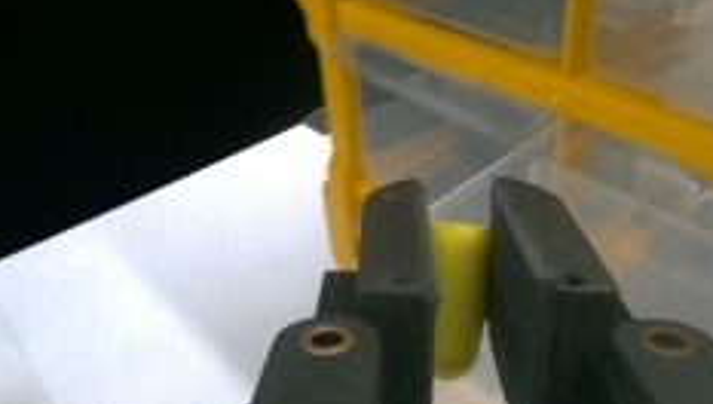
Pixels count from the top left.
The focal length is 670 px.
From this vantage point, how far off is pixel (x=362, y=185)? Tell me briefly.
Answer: The camera sees pixel (x=362, y=185) at a depth of 34.5 cm.
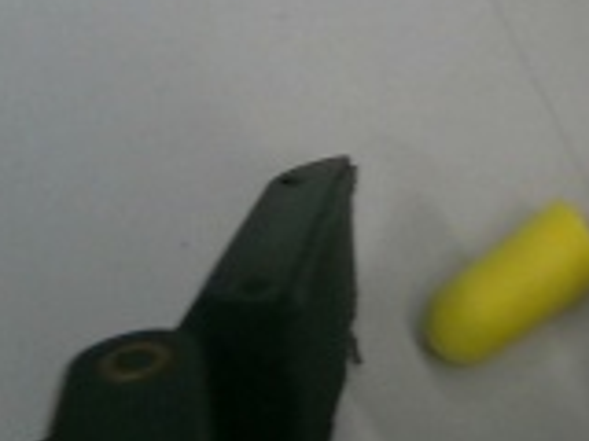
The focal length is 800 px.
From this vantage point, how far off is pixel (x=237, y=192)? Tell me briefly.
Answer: The camera sees pixel (x=237, y=192) at a depth of 12.0 cm.
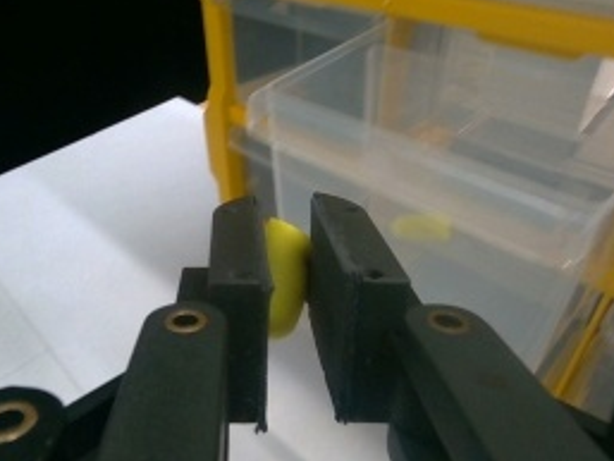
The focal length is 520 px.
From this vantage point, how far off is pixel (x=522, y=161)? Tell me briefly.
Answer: The camera sees pixel (x=522, y=161) at a depth of 23.7 cm.
